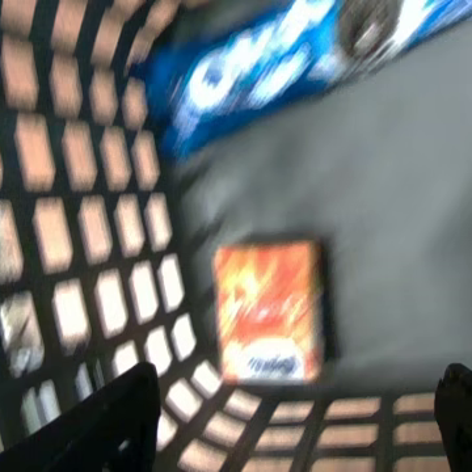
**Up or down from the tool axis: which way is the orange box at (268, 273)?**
down

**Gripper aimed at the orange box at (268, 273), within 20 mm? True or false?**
false

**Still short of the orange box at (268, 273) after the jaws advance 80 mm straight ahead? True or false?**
true

